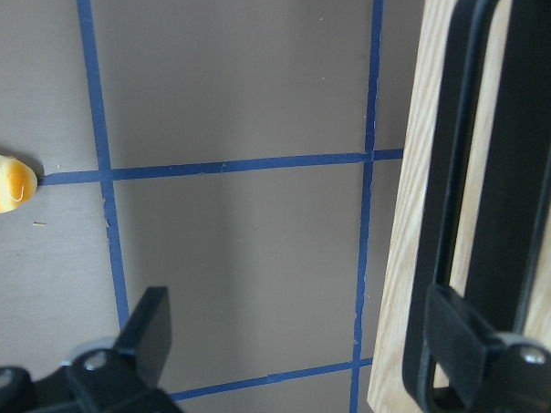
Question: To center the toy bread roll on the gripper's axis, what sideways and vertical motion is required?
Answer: Left 21.3 cm; up 1.3 cm.

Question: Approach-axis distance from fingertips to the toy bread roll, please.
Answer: 15.8 cm.

